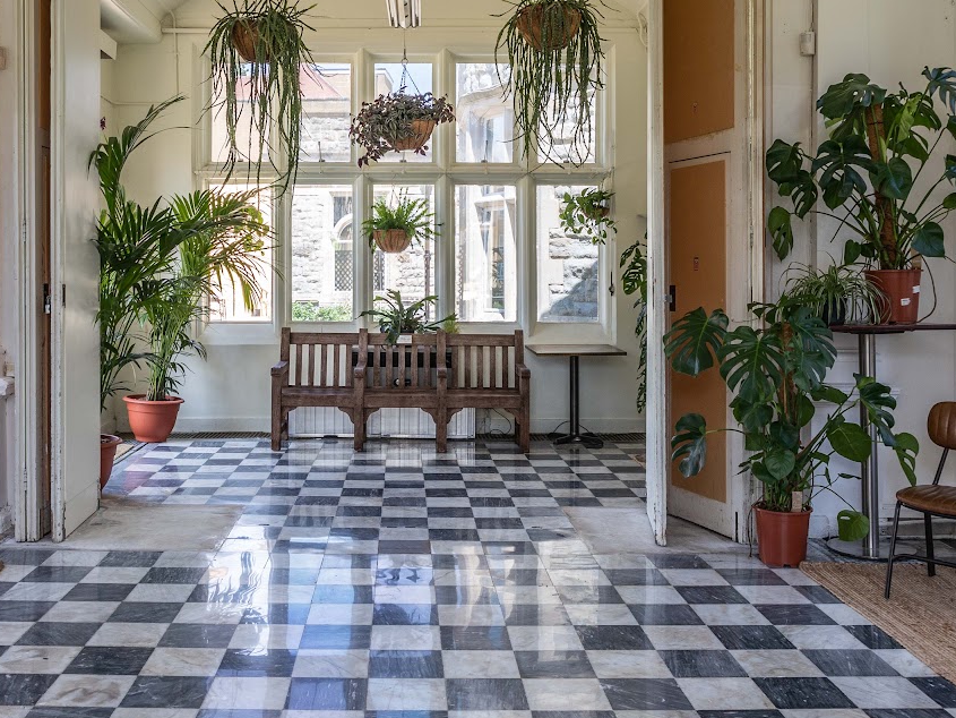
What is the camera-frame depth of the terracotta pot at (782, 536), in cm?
470.7
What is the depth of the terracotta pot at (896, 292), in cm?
462.5
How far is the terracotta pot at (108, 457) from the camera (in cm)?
624.8
